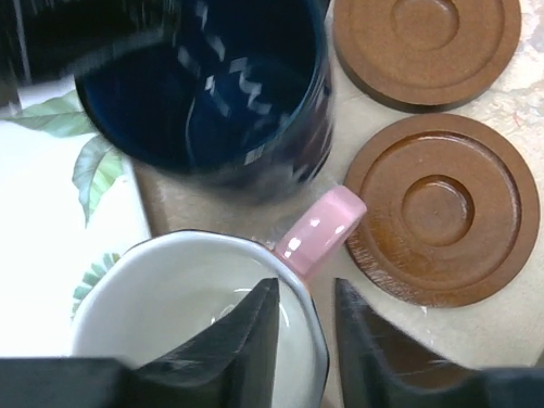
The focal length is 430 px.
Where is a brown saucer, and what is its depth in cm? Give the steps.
Location: (447, 230)
Edges: (442, 114), (442, 306)
Size in pixels = 306 - 114 = 192 px
True size ~ 10.8 cm
Distance = focal length * true size / size in pixels = 430 * 10.8 / 192 = 24.2 cm
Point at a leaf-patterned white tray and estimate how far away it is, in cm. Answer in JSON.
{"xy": [47, 208], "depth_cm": 24.9}
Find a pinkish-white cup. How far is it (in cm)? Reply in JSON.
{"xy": [180, 281], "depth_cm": 15.4}
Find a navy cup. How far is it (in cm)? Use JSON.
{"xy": [224, 107], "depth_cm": 21.0}
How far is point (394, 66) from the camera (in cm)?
24.7
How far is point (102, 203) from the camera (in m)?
0.25
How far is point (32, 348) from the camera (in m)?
0.24
